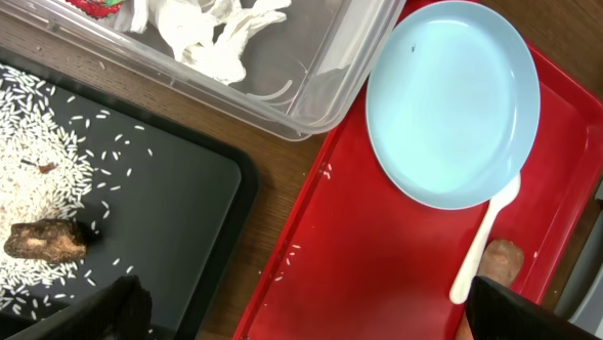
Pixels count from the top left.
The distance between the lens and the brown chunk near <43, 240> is 0.22 m.
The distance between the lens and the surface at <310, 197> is 0.29 m.
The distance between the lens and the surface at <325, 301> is 0.30 m.
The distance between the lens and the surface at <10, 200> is 0.23 m.
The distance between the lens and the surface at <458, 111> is 0.32 m.
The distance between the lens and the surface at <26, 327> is 0.24 m.
